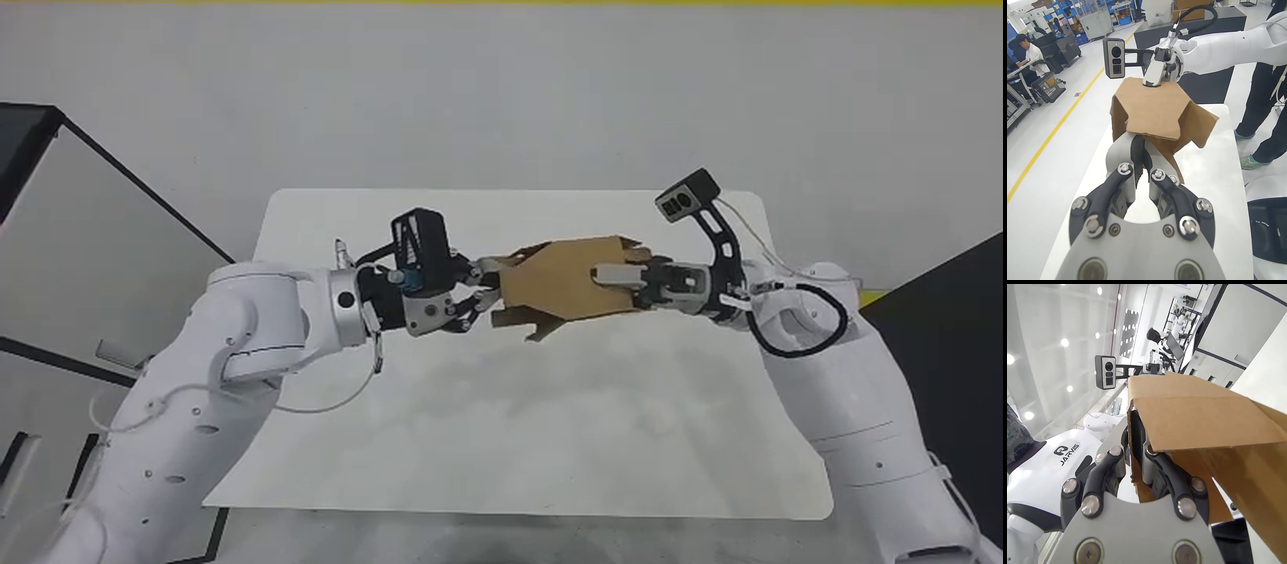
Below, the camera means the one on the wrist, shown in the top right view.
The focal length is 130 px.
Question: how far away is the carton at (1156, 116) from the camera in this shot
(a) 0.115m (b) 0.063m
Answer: a

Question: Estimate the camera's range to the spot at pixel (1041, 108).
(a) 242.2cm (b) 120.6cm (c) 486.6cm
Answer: a

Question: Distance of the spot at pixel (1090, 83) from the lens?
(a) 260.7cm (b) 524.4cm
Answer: a

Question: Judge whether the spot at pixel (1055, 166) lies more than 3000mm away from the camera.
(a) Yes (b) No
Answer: b

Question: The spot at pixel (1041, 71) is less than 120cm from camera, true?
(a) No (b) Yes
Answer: a

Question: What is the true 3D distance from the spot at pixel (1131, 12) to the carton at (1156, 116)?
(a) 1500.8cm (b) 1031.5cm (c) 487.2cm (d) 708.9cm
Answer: d

